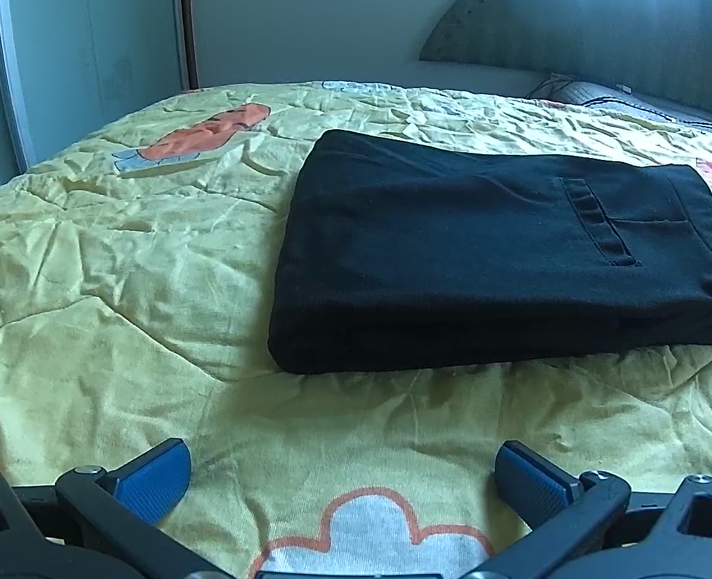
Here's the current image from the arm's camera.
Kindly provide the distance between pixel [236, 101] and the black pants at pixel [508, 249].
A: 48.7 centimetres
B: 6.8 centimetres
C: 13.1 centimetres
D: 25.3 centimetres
A
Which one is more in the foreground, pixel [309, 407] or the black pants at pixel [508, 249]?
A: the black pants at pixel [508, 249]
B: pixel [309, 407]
B
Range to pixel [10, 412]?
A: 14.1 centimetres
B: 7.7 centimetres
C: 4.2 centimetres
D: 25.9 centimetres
A
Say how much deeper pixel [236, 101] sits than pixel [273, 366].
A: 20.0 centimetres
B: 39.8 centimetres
B
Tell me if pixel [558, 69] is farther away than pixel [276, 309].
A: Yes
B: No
A
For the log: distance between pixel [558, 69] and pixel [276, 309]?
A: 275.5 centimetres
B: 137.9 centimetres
B
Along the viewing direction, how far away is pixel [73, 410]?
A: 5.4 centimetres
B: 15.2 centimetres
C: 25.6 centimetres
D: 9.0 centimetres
B
